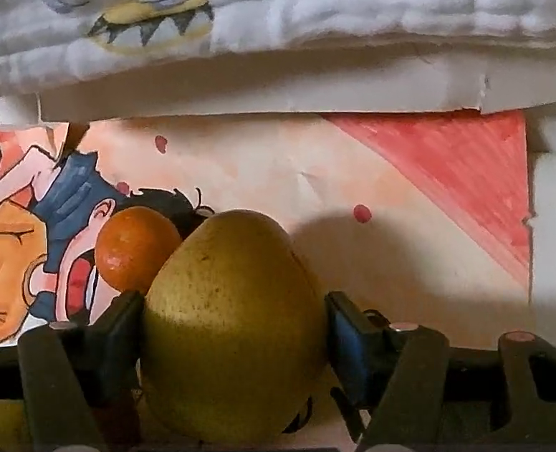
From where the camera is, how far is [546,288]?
160mm

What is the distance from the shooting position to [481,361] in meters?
0.09

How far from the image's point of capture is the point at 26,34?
0.439 ft

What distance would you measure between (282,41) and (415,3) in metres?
0.04

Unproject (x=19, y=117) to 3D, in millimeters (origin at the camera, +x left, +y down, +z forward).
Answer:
(109, -45, 204)

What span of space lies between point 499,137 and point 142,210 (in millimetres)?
132

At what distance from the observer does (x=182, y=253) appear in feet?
0.44

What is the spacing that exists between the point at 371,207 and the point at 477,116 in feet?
0.17

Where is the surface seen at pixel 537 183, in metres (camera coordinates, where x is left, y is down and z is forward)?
(-0.094, -0.014, 0.177)

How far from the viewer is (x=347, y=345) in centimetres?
11.7

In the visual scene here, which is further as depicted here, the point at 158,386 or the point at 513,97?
the point at 513,97

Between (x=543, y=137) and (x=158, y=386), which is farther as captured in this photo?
(x=543, y=137)

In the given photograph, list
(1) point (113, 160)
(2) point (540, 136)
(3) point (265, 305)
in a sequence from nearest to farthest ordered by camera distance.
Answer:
1. (3) point (265, 305)
2. (2) point (540, 136)
3. (1) point (113, 160)

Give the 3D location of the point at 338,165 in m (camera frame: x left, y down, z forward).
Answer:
(-0.023, -0.023, 0.200)

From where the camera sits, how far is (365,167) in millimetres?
196

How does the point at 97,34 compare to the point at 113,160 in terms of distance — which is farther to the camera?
the point at 113,160

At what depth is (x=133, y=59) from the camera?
0.14 m

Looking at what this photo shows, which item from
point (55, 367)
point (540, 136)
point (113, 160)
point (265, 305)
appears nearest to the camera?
point (55, 367)

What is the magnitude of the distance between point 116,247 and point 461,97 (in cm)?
12.9

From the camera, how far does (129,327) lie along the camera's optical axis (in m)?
0.12

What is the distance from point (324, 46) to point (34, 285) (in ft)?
0.54

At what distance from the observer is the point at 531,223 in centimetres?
17.2

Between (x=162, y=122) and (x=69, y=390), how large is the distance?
0.17 meters
